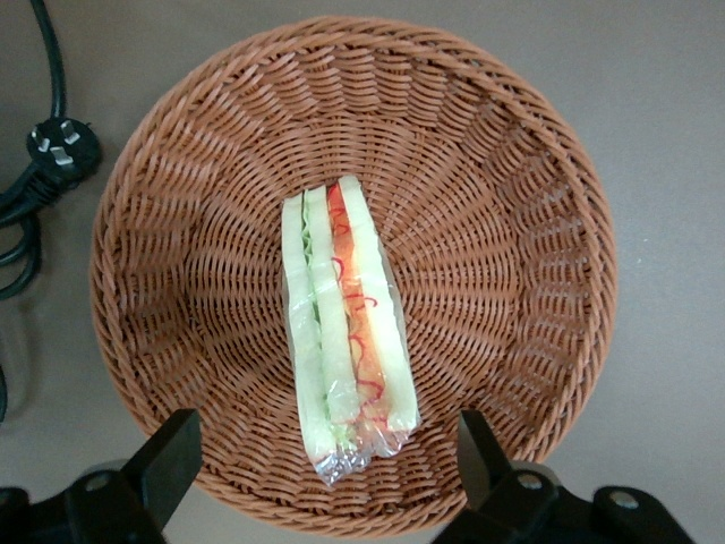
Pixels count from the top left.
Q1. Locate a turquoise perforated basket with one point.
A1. Not in view.

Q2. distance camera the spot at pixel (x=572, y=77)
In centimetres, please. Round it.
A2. About 28 cm.

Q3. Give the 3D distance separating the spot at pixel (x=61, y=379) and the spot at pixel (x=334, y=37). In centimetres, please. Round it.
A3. About 29 cm.

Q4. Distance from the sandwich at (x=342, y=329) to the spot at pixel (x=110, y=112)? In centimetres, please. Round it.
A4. About 22 cm.

